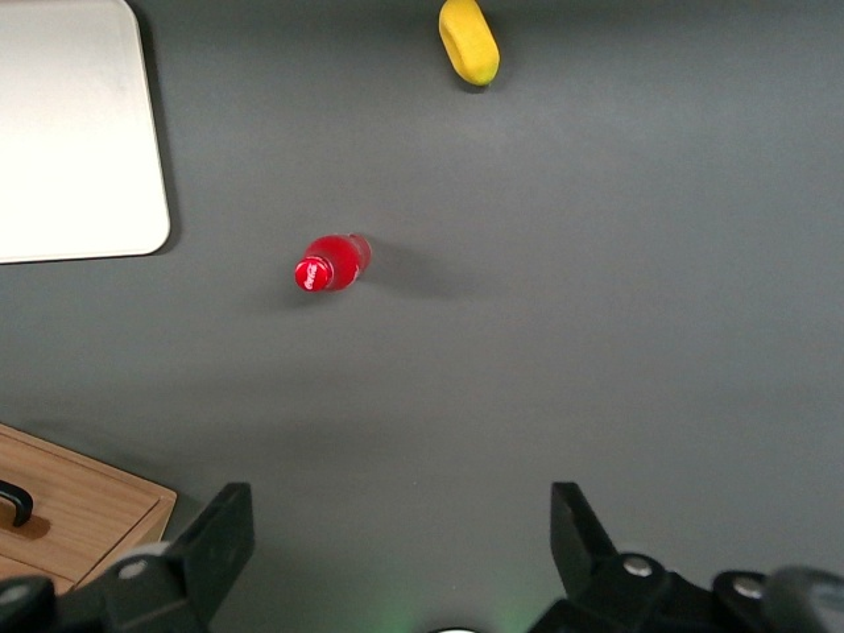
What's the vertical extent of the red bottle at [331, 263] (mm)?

169

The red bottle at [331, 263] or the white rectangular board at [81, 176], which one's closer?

red bottle

